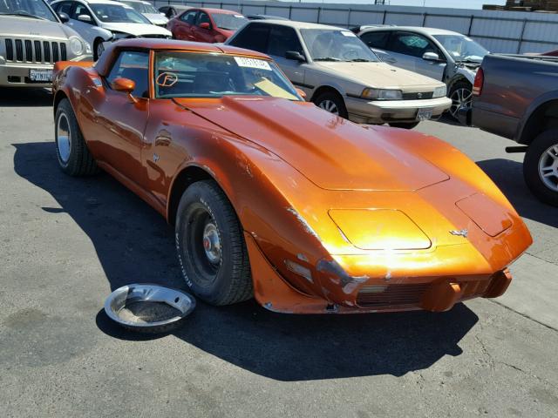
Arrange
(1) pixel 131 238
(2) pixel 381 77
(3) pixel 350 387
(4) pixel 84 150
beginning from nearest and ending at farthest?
(3) pixel 350 387 → (1) pixel 131 238 → (4) pixel 84 150 → (2) pixel 381 77

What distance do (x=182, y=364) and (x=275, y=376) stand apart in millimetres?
444

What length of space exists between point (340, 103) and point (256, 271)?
17.9ft

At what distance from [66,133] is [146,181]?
1859mm

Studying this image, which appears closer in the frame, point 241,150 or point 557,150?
point 241,150

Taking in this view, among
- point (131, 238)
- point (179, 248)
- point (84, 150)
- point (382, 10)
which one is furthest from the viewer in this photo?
point (382, 10)

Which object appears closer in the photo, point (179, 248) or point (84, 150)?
point (179, 248)

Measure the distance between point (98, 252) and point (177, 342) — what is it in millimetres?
1207

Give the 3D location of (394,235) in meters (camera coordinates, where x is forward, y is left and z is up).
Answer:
(2.64, -0.56, -0.13)

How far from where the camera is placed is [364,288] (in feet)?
8.16

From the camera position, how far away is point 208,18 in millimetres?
13828

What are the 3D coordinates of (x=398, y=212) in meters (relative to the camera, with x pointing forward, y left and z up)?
(2.83, -0.62, -0.02)

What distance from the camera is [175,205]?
3512mm

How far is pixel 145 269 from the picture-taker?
3.49 meters

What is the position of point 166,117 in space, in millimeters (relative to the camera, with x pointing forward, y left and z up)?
(3639, 756, 610)

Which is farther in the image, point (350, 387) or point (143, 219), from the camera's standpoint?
point (143, 219)

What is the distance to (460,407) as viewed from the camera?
2465mm

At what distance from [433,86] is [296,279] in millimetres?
6363

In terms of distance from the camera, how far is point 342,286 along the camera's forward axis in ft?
7.90

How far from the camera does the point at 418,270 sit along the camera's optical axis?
2.50 metres

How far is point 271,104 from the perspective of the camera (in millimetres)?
4004

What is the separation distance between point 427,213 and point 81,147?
3.34 metres

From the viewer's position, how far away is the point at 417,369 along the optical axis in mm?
2723
